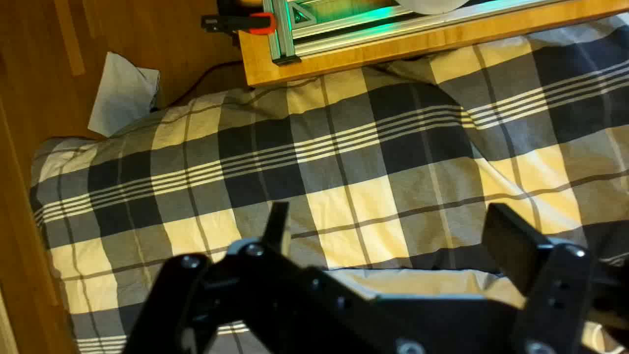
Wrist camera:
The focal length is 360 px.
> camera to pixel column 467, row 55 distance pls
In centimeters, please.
Approx. 61.3 cm.
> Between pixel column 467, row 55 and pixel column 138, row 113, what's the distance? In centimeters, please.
Approx. 129.9 cm.
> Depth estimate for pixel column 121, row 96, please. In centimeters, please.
Approx. 147.2 cm.
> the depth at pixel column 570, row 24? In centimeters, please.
Approx. 57.2 cm.
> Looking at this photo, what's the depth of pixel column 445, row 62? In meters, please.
Approx. 0.625 m.
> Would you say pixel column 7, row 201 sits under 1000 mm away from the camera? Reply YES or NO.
NO.
